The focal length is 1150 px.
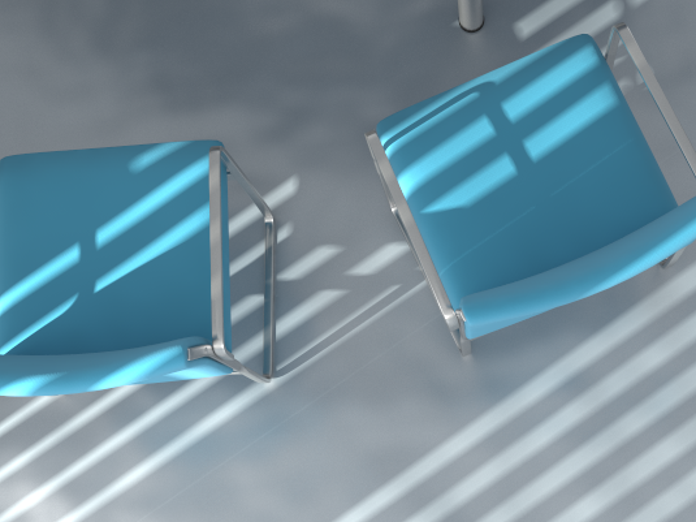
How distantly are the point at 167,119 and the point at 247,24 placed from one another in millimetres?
309

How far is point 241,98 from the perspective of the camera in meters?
2.80

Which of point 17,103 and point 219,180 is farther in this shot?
point 17,103

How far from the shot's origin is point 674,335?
2542 mm

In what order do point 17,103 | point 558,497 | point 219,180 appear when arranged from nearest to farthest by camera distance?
point 219,180 < point 558,497 < point 17,103

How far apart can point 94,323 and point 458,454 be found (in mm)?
839

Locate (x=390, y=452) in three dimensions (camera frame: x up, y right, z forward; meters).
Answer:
(-0.42, 0.10, 2.57)

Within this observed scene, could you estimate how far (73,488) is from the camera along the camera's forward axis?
2.64 metres

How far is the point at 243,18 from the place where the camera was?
9.33 ft

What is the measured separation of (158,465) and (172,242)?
59cm

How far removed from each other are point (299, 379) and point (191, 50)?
2.83ft

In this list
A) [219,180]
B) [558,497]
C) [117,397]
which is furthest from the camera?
[117,397]

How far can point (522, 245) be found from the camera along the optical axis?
2.23 metres

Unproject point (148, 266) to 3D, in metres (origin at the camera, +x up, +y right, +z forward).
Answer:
(-0.01, -0.40, 2.31)

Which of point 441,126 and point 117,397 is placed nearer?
point 441,126

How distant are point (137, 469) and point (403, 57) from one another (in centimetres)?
114

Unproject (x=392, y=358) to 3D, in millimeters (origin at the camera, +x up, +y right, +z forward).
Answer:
(-220, 100, 2612)

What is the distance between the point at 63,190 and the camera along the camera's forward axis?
7.76 feet

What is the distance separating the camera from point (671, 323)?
8.36ft

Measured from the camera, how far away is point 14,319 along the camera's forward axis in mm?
2325

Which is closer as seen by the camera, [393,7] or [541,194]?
[541,194]

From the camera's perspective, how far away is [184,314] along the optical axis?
7.49 ft

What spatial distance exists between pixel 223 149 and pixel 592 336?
94cm
